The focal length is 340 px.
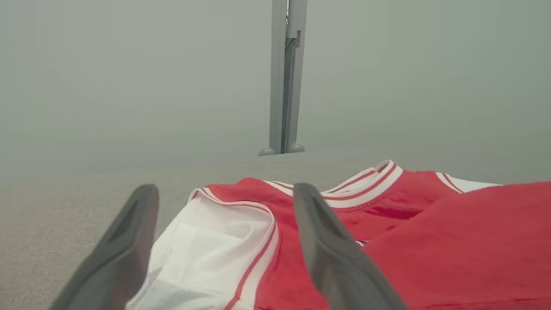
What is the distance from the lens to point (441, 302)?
212mm

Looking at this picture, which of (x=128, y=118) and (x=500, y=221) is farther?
(x=128, y=118)

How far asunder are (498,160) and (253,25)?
18.90 inches

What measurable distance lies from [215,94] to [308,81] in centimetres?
20.8

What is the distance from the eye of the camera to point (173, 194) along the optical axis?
366 millimetres

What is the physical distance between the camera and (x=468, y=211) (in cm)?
27.3

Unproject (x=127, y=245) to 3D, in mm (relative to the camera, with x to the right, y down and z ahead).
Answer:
(-33, 20, 71)

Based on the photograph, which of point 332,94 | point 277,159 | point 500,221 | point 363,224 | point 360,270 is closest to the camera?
point 360,270

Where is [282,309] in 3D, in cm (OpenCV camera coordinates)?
(0.4, 9.8, 21.3)

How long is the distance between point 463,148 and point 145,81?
57.3cm

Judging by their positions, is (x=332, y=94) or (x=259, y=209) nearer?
(x=259, y=209)

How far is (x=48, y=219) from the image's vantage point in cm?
31.7

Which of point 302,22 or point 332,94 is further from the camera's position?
point 332,94

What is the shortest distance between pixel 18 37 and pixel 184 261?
60.9cm

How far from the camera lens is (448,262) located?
0.789ft

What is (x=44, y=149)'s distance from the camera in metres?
0.673

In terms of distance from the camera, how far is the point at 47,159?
68.4 cm

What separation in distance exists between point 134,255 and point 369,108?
0.813m

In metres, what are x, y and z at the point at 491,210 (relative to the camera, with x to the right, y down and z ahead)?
(0.162, 0.043, 0.272)

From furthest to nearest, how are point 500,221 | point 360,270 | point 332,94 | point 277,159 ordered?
point 332,94 > point 277,159 > point 500,221 > point 360,270

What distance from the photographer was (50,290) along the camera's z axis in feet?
0.759

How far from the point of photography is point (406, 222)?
0.278 meters

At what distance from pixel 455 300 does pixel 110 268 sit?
8.48 inches
